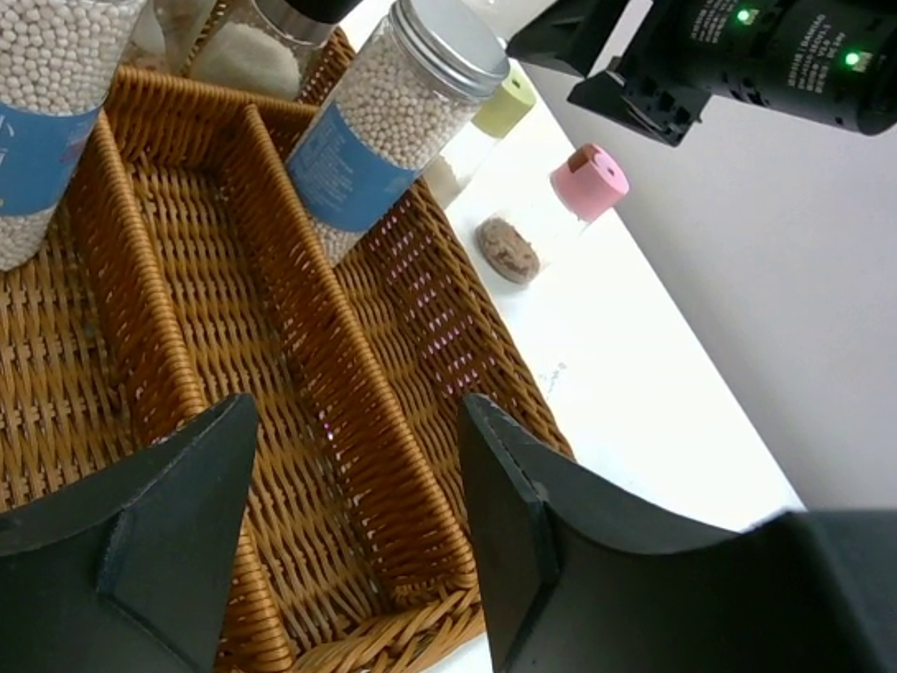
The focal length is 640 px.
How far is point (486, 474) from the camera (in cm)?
11.5
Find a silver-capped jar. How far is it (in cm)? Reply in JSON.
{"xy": [432, 63], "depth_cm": 26.3}
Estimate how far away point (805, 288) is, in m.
0.663
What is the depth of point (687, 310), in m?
0.749
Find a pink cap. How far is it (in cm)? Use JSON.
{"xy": [590, 183], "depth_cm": 44.7}
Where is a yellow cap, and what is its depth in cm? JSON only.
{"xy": [512, 101], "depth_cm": 42.5}
